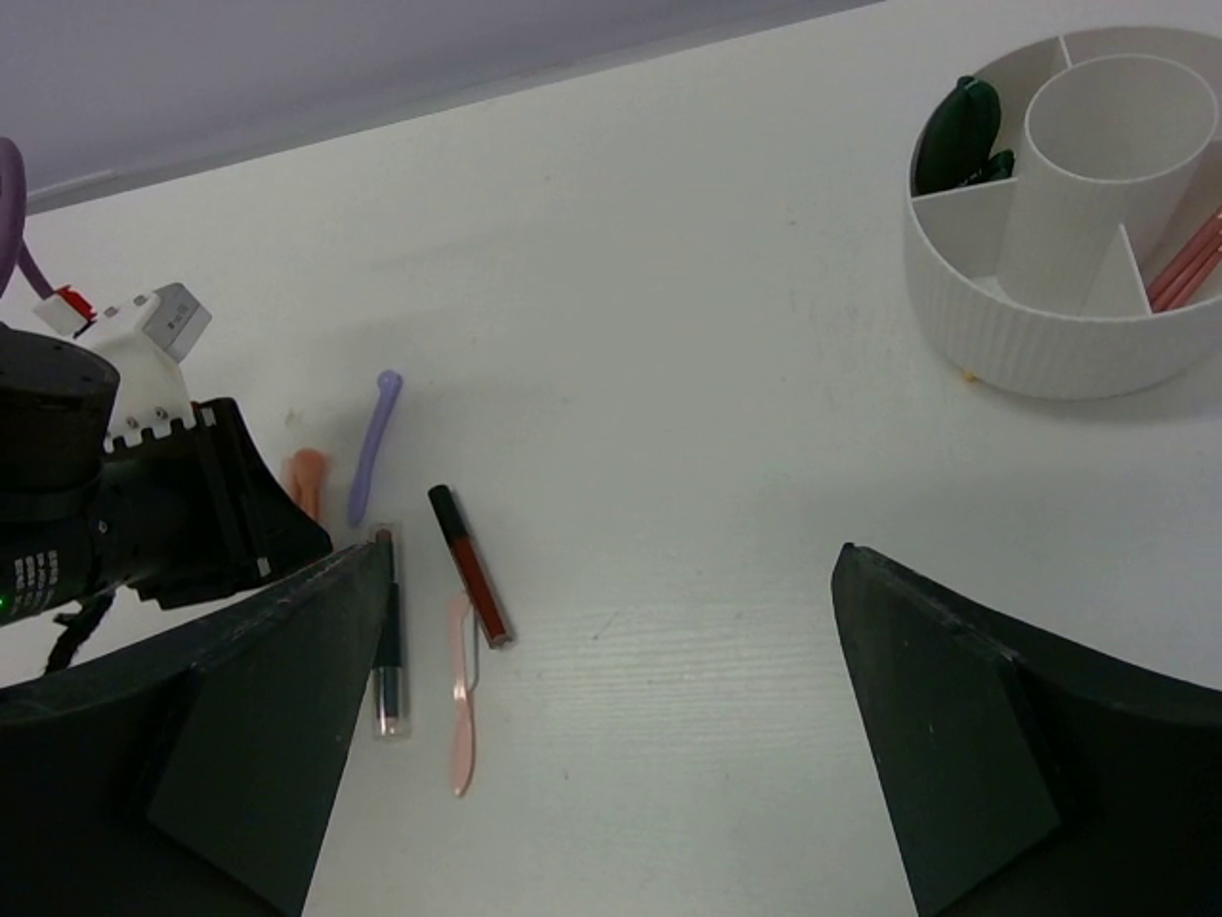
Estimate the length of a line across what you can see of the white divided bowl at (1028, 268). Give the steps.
True size ≈ 11.6 cm
Edge pixels: (905, 213), (1207, 213)
Apparent size = 1207 − 905 = 302 px
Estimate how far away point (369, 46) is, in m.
0.582
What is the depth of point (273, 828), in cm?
10.2
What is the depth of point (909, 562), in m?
0.352
